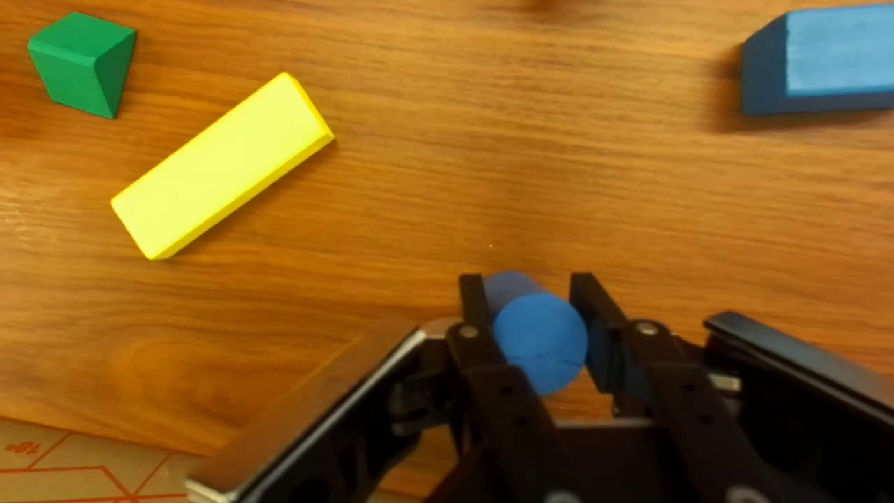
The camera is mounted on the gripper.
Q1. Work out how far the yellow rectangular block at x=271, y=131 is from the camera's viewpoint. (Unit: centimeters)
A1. 20.8

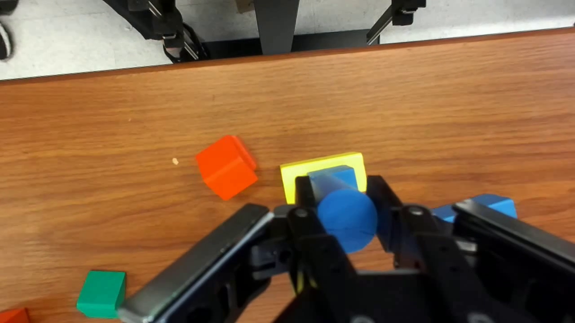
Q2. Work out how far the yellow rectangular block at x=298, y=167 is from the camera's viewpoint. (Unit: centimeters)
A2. 24.7

